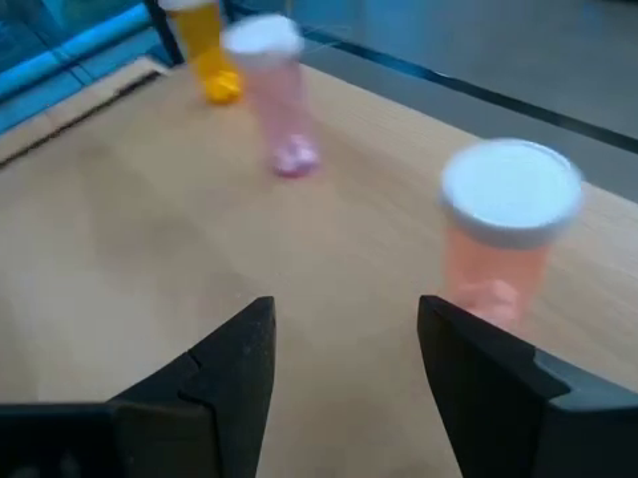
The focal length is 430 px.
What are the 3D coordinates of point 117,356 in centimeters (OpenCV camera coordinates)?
(-7.0, 4.1, 14.8)

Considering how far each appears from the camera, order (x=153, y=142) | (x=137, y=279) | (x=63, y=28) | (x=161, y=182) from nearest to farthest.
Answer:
(x=137, y=279)
(x=161, y=182)
(x=153, y=142)
(x=63, y=28)

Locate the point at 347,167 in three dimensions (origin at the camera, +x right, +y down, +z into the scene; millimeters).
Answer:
(12, -30, 183)

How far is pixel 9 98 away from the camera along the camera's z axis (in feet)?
8.23

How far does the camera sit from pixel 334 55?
220.2 cm

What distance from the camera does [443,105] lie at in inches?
70.57

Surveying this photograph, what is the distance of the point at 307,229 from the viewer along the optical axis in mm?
166

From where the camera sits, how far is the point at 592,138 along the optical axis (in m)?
1.53

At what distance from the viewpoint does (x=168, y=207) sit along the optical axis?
0.625 feet

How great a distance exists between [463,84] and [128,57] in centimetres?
192.1

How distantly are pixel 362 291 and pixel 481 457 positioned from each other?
0.07 metres

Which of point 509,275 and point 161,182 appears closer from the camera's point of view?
point 509,275

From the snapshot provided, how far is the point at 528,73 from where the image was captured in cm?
182.0

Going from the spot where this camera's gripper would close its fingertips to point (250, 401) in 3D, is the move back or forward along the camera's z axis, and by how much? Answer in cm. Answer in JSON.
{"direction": "back", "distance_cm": 3.2}

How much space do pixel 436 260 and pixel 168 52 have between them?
2.60 metres

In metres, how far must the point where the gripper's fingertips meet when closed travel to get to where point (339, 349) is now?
0.03

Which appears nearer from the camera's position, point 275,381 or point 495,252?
point 495,252

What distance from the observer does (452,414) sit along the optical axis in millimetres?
86

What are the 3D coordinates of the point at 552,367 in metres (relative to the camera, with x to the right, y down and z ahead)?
(0.037, 0.020, 0.068)

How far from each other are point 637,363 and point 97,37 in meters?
3.38

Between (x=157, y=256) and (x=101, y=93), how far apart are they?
0.51m

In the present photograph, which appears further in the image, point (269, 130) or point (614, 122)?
point (614, 122)

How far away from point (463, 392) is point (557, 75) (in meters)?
2.07

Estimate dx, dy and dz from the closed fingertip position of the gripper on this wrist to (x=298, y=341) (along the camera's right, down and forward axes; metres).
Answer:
(-0.016, 0.014, 0.028)

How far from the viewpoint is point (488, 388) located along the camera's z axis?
72 millimetres

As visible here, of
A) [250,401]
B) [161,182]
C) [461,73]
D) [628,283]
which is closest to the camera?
[250,401]

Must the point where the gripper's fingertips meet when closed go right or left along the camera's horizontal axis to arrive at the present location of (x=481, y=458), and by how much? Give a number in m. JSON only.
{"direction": "right", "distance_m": 0.020}
